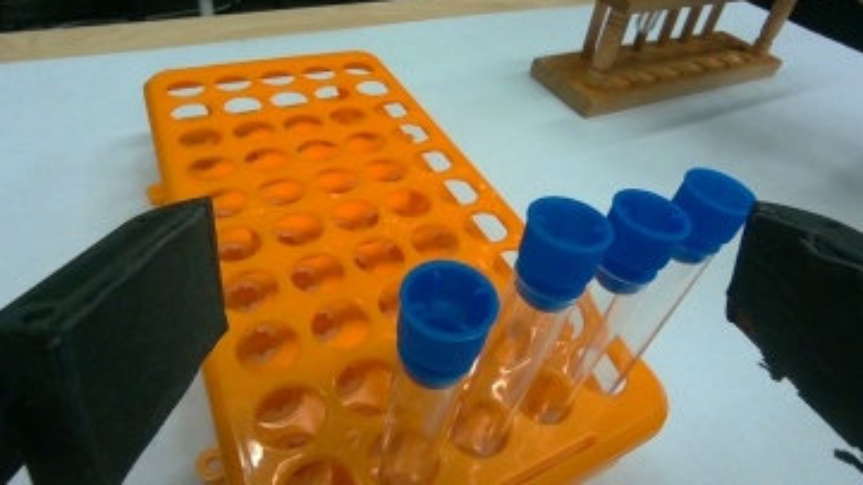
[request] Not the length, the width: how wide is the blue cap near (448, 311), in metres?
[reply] Around 0.014 meters.
